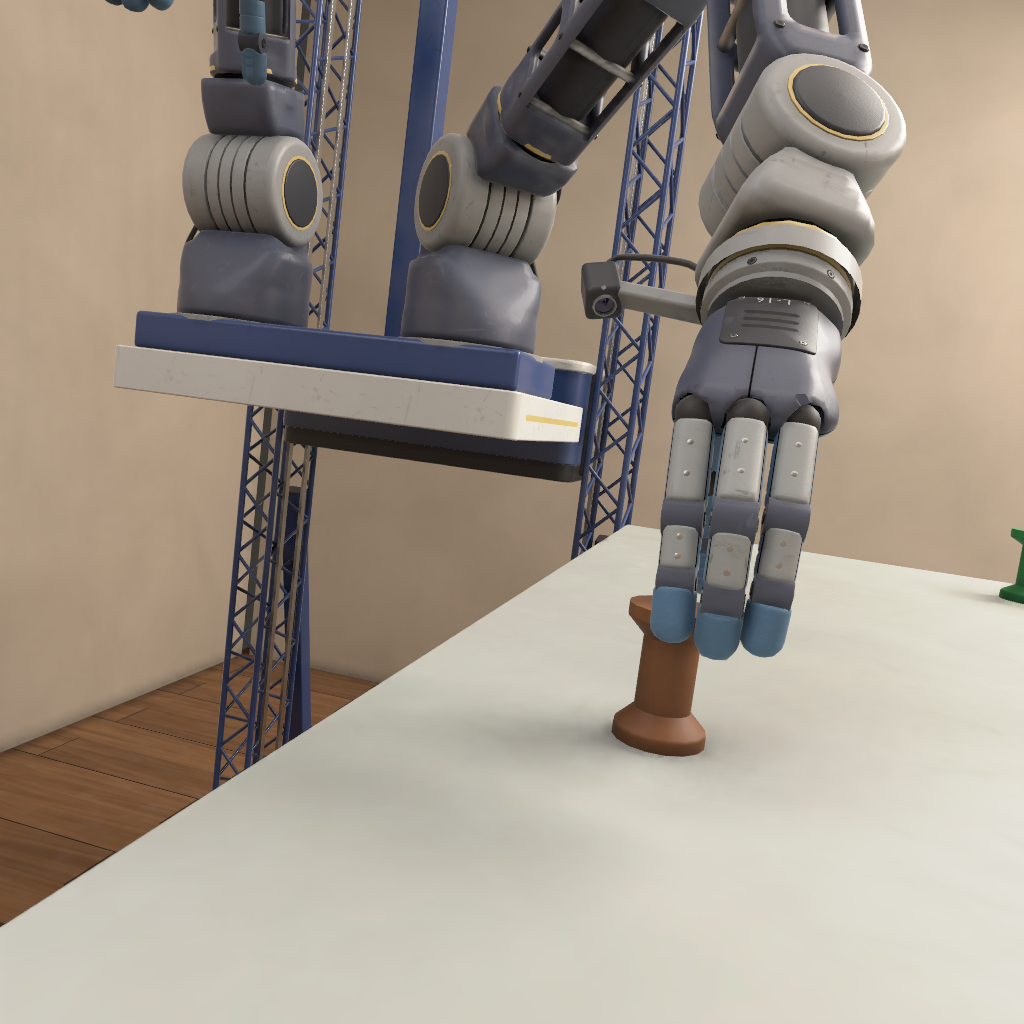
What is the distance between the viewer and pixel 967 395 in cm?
212.8

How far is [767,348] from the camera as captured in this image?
301 millimetres

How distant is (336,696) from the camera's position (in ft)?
8.050

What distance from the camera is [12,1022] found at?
14.7cm

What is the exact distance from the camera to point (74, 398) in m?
1.893

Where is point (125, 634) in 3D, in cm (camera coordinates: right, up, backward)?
(-99.4, -31.5, -217.4)

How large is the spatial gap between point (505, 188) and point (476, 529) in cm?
171.4

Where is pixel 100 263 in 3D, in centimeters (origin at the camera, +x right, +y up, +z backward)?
(-92.9, 56.1, -190.7)

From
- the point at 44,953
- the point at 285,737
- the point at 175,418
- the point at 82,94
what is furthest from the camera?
the point at 175,418

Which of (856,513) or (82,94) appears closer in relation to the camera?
(82,94)

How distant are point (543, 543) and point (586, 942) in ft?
7.402

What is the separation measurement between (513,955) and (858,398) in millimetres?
2239

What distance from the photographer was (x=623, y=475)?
1119mm

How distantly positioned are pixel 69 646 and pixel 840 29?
206.0 cm

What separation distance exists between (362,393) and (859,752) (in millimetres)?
597

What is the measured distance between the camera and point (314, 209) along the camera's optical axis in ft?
3.146

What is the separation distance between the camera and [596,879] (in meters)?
0.218

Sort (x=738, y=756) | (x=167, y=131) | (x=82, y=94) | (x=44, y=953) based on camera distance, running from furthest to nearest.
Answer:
(x=167, y=131), (x=82, y=94), (x=738, y=756), (x=44, y=953)

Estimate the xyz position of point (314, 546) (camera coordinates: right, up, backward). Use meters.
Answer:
(-0.617, -0.108, -2.641)

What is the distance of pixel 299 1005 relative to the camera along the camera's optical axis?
0.524 feet

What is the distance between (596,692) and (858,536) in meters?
2.041

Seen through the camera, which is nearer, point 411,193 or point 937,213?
point 411,193

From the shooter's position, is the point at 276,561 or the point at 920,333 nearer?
the point at 276,561
